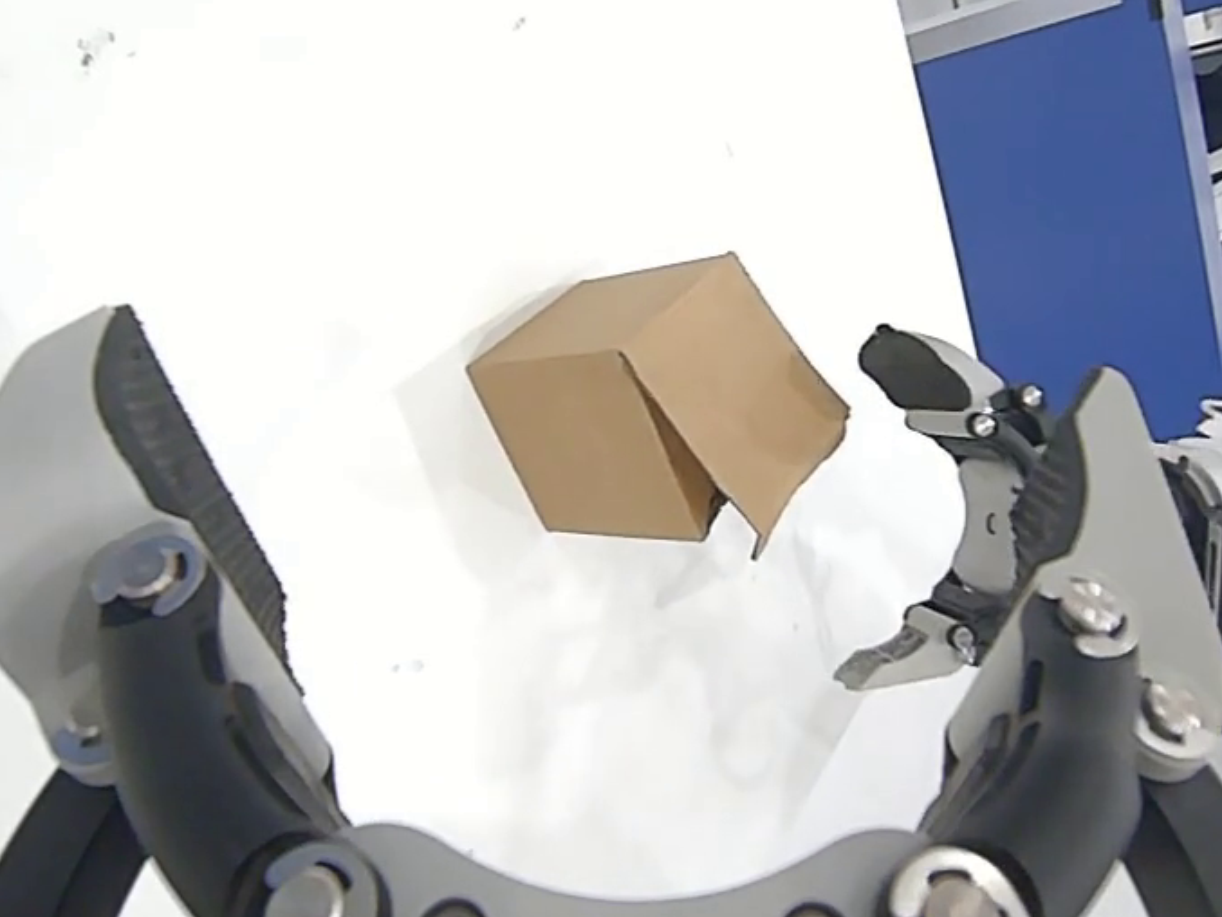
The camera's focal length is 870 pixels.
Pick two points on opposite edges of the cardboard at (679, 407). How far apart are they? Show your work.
Actual size: about 12.2 cm
Edge pixels: (537, 513), (784, 330)
Size in the image = sqrt((784 - 537)^2 + (513 - 330)^2) = 307 px
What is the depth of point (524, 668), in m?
0.345
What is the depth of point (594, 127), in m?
0.403
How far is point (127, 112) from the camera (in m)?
0.247
